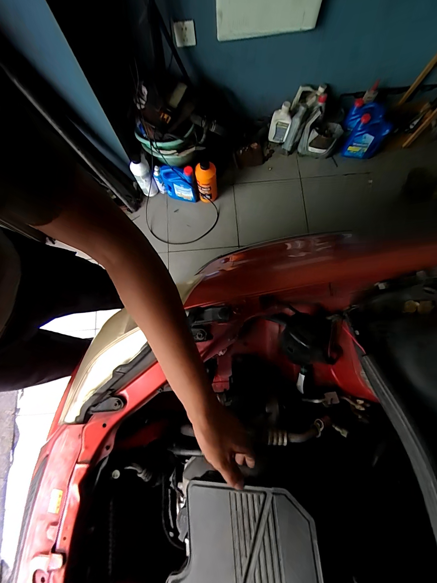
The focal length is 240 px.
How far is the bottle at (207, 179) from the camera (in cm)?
127.8
